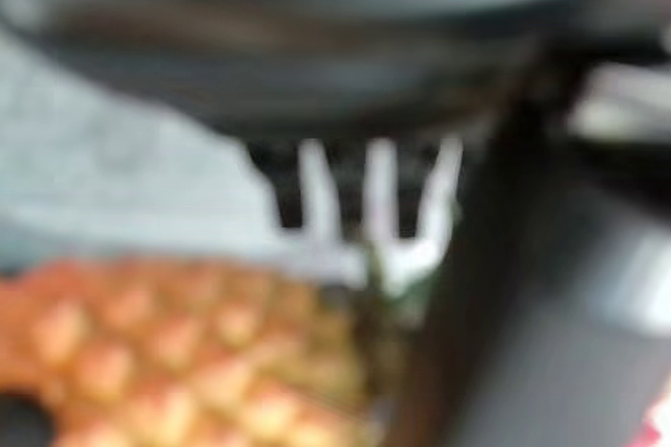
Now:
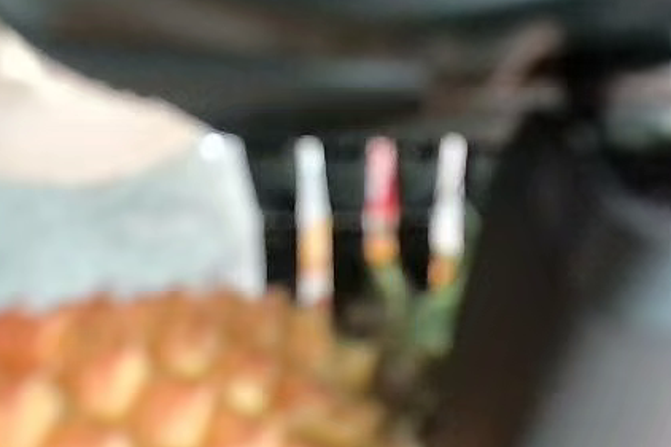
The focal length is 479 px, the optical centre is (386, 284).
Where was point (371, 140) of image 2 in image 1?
on the gripper
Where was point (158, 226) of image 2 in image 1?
hidden
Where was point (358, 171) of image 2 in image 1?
on the gripper
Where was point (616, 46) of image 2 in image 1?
on the gripper
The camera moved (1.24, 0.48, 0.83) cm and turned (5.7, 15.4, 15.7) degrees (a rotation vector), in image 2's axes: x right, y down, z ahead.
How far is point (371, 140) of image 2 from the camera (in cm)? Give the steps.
Match in image 1: it moves with the camera, so can't triangulate
Estimated depth ≈ 7.6 cm
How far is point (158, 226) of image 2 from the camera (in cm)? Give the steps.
Match in image 1: hidden, so can't triangulate
Estimated depth ≈ 61.8 cm
